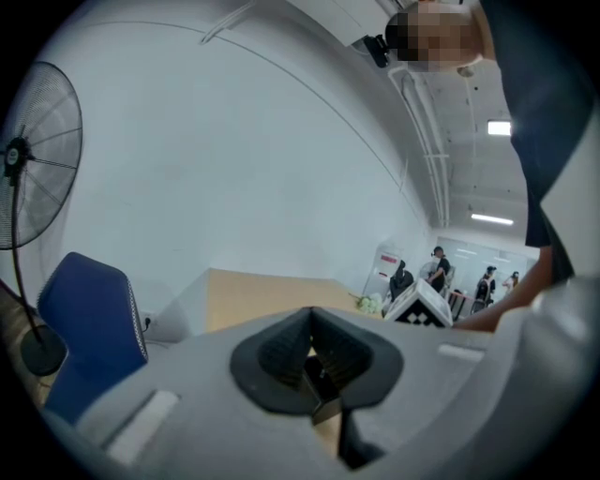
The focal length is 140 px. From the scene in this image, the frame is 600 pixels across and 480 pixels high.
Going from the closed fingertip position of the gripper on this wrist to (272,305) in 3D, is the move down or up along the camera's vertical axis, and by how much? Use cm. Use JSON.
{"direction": "down", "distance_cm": 22.1}

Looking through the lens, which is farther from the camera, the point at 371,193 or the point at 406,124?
the point at 406,124

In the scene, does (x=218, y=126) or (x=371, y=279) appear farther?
(x=371, y=279)

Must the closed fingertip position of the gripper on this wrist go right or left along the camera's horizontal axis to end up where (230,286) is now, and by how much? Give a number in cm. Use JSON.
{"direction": "left", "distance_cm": 33.8}

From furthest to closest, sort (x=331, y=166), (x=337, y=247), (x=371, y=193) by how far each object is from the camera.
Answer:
(x=371, y=193) > (x=337, y=247) > (x=331, y=166)

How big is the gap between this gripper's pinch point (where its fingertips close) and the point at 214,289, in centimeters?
56.0

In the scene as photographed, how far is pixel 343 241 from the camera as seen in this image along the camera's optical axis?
1232 mm

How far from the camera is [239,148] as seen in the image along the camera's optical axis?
63.3 centimetres

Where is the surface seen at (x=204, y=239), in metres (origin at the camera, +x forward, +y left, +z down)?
(0.632, 0.503, 0.003)

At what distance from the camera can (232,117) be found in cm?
56.5

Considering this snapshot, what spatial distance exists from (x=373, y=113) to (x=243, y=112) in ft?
4.889

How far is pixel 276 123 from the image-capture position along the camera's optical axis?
2.304 ft

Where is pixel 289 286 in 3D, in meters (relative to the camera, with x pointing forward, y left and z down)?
(0.807, 0.087, 0.281)

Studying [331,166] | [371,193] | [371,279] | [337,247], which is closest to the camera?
[331,166]

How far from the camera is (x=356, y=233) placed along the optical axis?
132.2cm

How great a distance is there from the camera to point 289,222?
2.931 ft

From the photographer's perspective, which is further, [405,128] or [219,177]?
[405,128]

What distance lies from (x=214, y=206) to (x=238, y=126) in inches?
17.90

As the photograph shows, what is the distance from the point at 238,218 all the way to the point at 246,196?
0.419 ft

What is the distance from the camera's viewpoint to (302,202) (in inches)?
36.16

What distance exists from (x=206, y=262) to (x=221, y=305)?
0.336 m

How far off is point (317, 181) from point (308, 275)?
70.3cm

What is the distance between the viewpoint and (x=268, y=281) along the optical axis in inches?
30.52

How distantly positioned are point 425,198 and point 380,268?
2.621 m

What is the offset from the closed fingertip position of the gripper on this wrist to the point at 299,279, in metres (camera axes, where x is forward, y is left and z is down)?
(0.871, 0.040, 0.238)

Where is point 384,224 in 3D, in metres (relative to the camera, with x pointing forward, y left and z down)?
(1.633, -1.015, -0.181)

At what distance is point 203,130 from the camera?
0.509 metres
